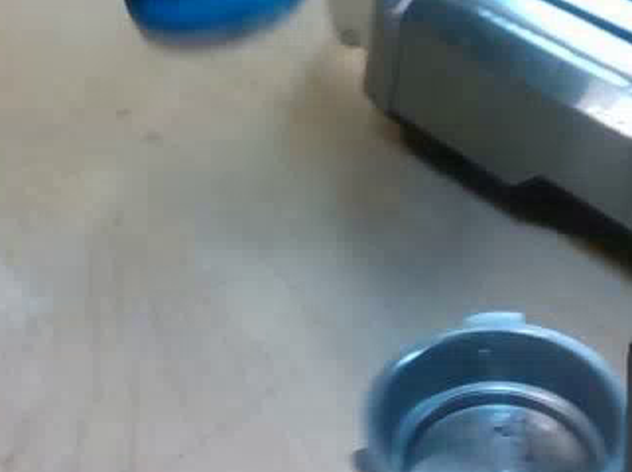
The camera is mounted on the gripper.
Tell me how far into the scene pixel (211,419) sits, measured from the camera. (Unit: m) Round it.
About 0.33 meters
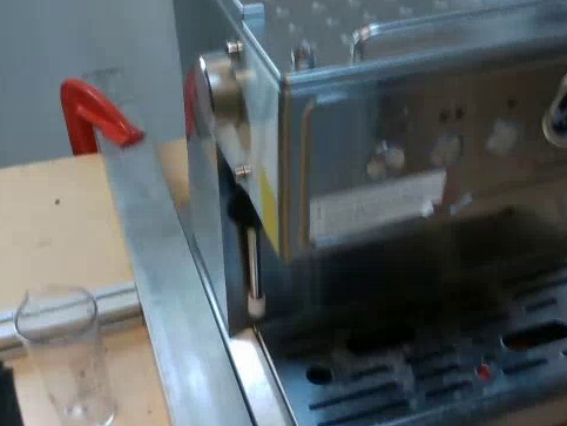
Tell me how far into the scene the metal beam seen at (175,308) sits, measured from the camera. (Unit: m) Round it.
About 0.56 meters
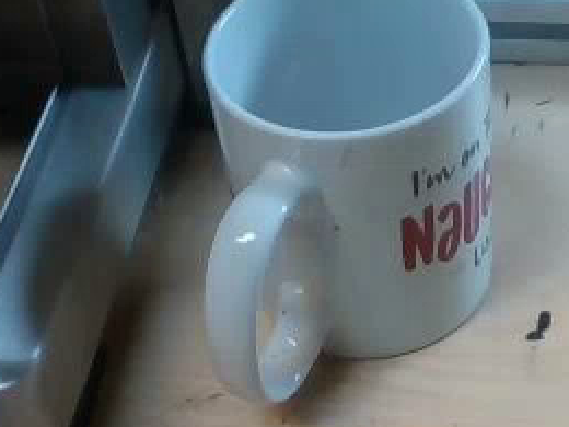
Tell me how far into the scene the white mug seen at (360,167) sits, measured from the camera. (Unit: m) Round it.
About 0.36 meters
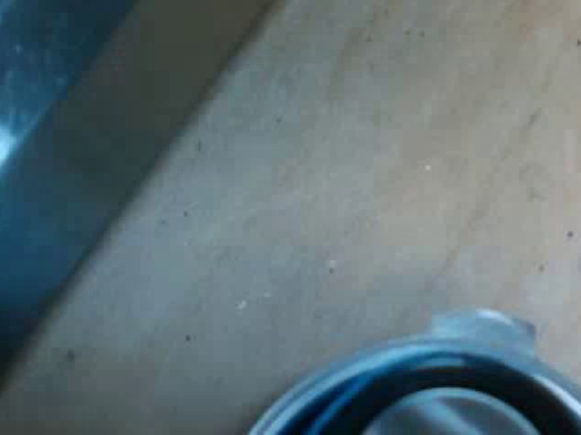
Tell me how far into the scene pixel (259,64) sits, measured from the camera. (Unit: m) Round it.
About 0.17 meters
